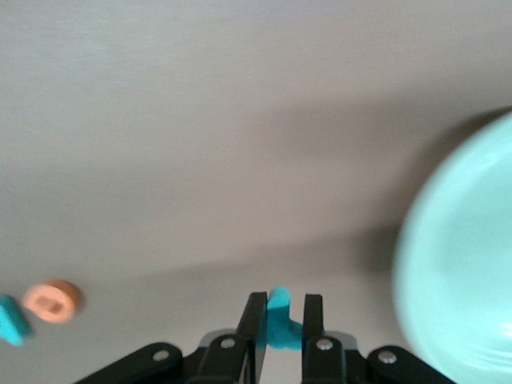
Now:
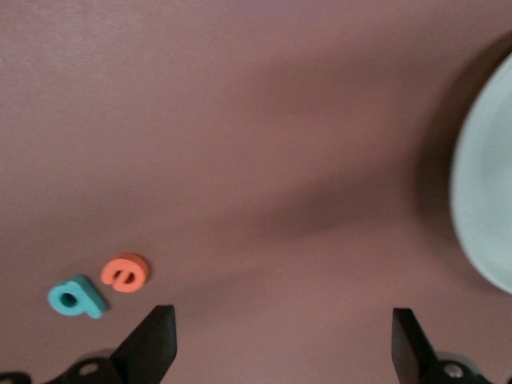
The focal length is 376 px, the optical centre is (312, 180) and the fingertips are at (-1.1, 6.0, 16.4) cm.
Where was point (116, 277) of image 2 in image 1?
[42, 305]
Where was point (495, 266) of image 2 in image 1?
[441, 352]
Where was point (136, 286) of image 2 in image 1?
[62, 318]
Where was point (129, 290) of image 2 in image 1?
[53, 321]
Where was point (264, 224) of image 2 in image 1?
[217, 279]
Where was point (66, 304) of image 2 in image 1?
out of view
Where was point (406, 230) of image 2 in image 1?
[355, 303]
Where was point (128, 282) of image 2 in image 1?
[54, 312]
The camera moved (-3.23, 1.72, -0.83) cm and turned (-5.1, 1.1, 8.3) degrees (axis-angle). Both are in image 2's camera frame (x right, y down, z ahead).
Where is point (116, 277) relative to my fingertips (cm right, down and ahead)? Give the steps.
Same point in image 1: (42, 305)
Lens distortion: small
Without the rotation = (42, 305) rotated by (5.1, -1.1, -8.3) degrees = (57, 307)
Parallax in x = 57 - 116 = -59 px
Pixels from centre = 57 - 312 = -255 px
Depth = (focal length · move right - pixels from centre · move ahead) / parallax = (376 · (-3.23) - (-255) · (-0.83)) / (-59) = (-1214.48 - 211.65) / (-59) = -1426.13 / (-59) = 24.2 cm
Right of the camera ≈ -12.8 cm
Down from the camera ≈ 6.3 cm
Offset = (right, down, depth) - fingertips = (-12.8, 6.3, 24.2) - (-1.1, 6.0, 16.4) = (-11.7, 0.3, 7.8) cm
Is that point where the fingertips would close? no
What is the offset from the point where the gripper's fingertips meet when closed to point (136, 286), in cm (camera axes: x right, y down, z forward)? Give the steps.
Same point in image 1: (62, 318)
Lens distortion: small
Without the rotation = (62, 318) rotated by (5.1, -1.1, -8.3) degrees = (80, 317)
Parallax in x = 80 - 136 = -56 px
Pixels from centre = 80 - 312 = -232 px
Depth = (focal length · move right - pixels from centre · move ahead) / parallax = (376 · (-3.23) - (-232) · (-0.83)) / (-56) = (-1214.48 - 192.56) / (-56) = -1407.04 / (-56) = 25.1 cm
Right of the camera = (x - centre x) · depth / focal length = (136 - 312) · 25.1 / 376 = -11.7 cm
Down from the camera = (y - centre y) · depth / focal length = (286 - 180) · 25.1 / 376 = 7.1 cm
Offset = (right, down, depth) - fingertips = (-11.7, 7.1, 25.1) - (-1.1, 6.0, 16.4) = (-10.6, 1.1, 8.7) cm
Is that point where the fingertips would close? no
